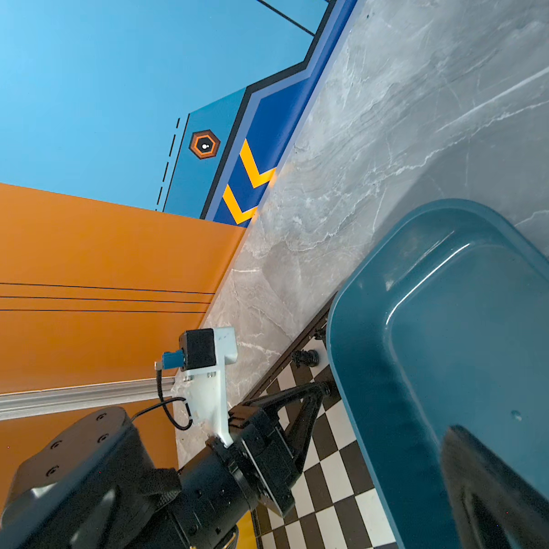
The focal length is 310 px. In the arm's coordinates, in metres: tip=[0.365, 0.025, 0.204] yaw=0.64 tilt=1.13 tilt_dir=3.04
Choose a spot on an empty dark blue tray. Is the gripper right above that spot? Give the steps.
Empty dark blue tray: at (527, 355)
Where the gripper would land: (533, 382)
Error right in the picture ≈ -0.001 m
Error up in the picture ≈ 0.015 m
Picture right, in the arm's axes = (cos(yaw), sin(yaw)) = (cos(0.64), sin(0.64)) = (0.802, 0.597)
Picture up, in the arm's axes = (-sin(yaw), cos(yaw)) = (-0.597, 0.802)
Move = error right * picture right + error up * picture up = -0.001 * (0.802, 0.597) + 0.015 * (-0.597, 0.802) = (-0.010, 0.011) m
Target = tip + move = (0.365, 0.025) + (-0.010, 0.011) = (0.355, 0.036) m
Distance to move = sqrt((-0.010)^2 + 0.011^2) = 0.015 m
Lined up (within 0.02 m)? 0.015 < 0.02, so yes
